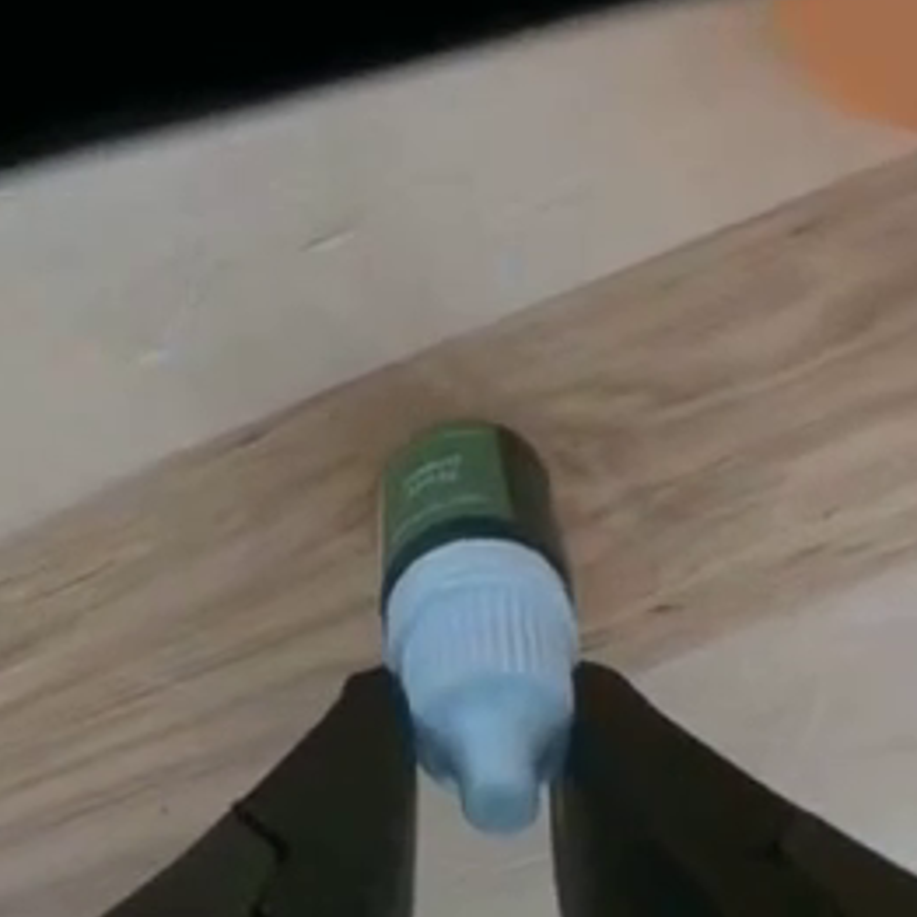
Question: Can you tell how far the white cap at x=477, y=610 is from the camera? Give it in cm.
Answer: 10.2 centimeters

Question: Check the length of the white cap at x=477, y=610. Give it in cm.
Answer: 2.6 centimeters

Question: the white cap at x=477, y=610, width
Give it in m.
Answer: 0.015 meters

